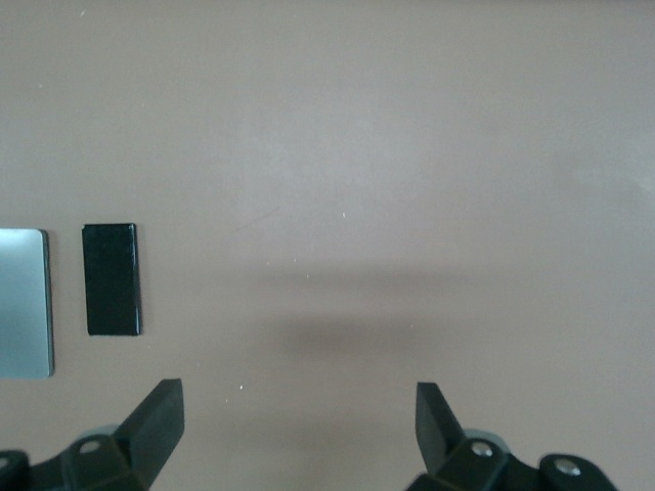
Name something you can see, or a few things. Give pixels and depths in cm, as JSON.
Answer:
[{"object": "phone", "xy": [110, 280], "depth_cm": 54.7}]

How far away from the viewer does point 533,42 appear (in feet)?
1.709

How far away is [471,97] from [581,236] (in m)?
0.245

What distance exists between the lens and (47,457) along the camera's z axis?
1.890 ft

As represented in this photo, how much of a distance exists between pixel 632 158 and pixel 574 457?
585 mm

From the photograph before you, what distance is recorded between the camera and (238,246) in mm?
547

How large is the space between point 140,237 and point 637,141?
69.2 cm

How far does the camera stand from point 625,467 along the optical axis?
1.877 feet

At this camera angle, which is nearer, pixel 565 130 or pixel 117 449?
pixel 117 449

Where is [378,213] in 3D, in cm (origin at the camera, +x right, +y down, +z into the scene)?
(6.6, -4.6, 54.2)

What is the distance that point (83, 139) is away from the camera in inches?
21.08

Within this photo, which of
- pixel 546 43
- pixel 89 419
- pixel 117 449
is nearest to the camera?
pixel 117 449

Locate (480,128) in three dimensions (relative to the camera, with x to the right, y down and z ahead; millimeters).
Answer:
(203, -160, 531)

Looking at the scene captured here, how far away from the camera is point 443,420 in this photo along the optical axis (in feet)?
0.389

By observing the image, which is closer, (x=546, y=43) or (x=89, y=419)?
(x=546, y=43)

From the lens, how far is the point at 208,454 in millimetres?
574

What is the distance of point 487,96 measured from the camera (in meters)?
0.528

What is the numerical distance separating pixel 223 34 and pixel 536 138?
44.3 cm
